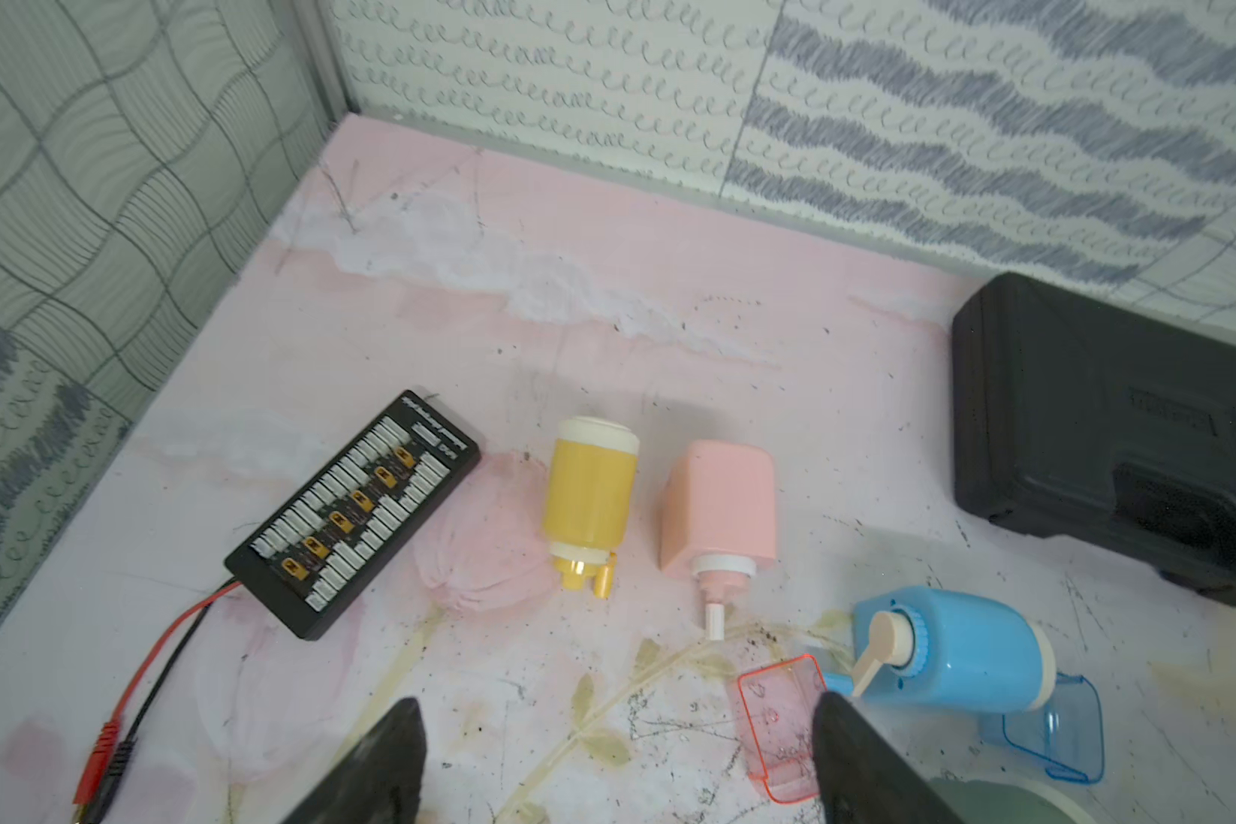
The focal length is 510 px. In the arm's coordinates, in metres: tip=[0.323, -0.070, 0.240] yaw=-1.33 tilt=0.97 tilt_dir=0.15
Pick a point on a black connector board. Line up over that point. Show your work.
Black connector board: pixel (353, 507)
Spot straight below the gripper: (568, 729)
Gap right in the picture ~ -0.138 m
Gap up in the picture ~ 0.113 m
Picture right, in the arm's axes = (cos(yaw), sin(yaw)) = (cos(-1.33), sin(-1.33)) = (0.238, -0.971)
Picture up, in the arm's axes = (-sin(yaw), cos(yaw)) = (0.971, 0.238)
Move = gap right * picture right + gap up * picture up = -0.138 * (0.238, -0.971) + 0.113 * (0.971, 0.238) = (0.077, 0.161) m
New position = tip + move = (0.323, -0.070) + (0.077, 0.161) = (0.400, 0.091) m
Length of the move = sqrt(0.077**2 + 0.161**2) = 0.178 m
Already lined up (within 0.02 m)? 0.178 >= 0.02, so no
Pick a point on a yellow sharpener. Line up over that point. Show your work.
Yellow sharpener: pixel (586, 491)
Spot straight below the gripper: (568, 729)
Gap right in the picture ~ 0.002 m
Gap up in the picture ~ 0.103 m
Picture right, in the arm's axes = (cos(yaw), sin(yaw)) = (cos(-1.33), sin(-1.33)) = (0.238, -0.971)
Picture up, in the arm's axes = (-sin(yaw), cos(yaw)) = (0.971, 0.238)
Move = gap right * picture right + gap up * picture up = 0.002 * (0.238, -0.971) + 0.103 * (0.971, 0.238) = (0.100, 0.023) m
New position = tip + move = (0.323, -0.070) + (0.100, 0.023) = (0.423, -0.047) m
Length of the move = sqrt(0.100**2 + 0.023**2) = 0.103 m
Already lined up (within 0.02 m)? 0.103 >= 0.02, so no
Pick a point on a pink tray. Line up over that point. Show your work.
Pink tray: pixel (779, 725)
Spot straight below the gripper: (568, 729)
Gap right in the picture ~ 0.127 m
Gap up in the picture ~ 0.002 m
Picture right, in the arm's axes = (cos(yaw), sin(yaw)) = (cos(-1.33), sin(-1.33)) = (0.238, -0.971)
Picture up, in the arm's axes = (-sin(yaw), cos(yaw)) = (0.971, 0.238)
Move = gap right * picture right + gap up * picture up = 0.127 * (0.238, -0.971) + 0.002 * (0.971, 0.238) = (0.032, -0.123) m
New position = tip + move = (0.323, -0.070) + (0.032, -0.123) = (0.355, -0.193) m
Length of the move = sqrt(0.032**2 + (-0.123)**2) = 0.127 m
Already lined up (within 0.02 m)? 0.127 >= 0.02, so no
